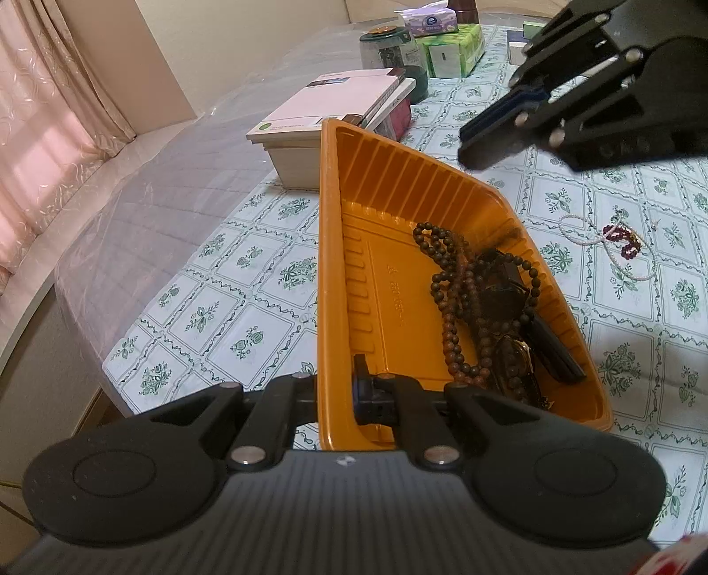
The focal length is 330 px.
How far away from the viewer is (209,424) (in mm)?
69

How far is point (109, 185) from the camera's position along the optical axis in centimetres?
99.9

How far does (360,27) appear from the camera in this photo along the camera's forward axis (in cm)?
132.4

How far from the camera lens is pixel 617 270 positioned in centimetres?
25.8

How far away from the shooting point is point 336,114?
39.6cm

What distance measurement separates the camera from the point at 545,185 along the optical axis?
35.6cm

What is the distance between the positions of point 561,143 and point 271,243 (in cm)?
37.6

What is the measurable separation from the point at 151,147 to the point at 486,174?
48.10 inches

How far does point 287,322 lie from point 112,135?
1715mm

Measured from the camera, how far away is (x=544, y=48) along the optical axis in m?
0.113

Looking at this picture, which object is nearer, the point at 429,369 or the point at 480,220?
the point at 429,369

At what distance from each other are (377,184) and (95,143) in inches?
68.52

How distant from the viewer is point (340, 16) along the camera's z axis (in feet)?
4.815

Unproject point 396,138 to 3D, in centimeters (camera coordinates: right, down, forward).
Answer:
(8.1, -23.2, 50.0)

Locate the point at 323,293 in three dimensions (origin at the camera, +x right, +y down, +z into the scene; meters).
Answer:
(-0.010, 0.005, 0.138)

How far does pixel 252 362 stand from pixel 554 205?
0.386 m

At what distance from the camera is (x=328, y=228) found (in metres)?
0.163

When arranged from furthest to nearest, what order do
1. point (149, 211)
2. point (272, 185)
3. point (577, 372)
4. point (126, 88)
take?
point (126, 88), point (149, 211), point (272, 185), point (577, 372)

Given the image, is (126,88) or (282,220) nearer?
(282,220)

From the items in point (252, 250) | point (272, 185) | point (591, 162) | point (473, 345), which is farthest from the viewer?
point (272, 185)

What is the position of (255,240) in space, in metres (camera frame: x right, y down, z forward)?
(-0.126, -0.056, 0.441)

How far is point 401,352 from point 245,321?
20.3 centimetres

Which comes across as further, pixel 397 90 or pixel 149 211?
pixel 149 211
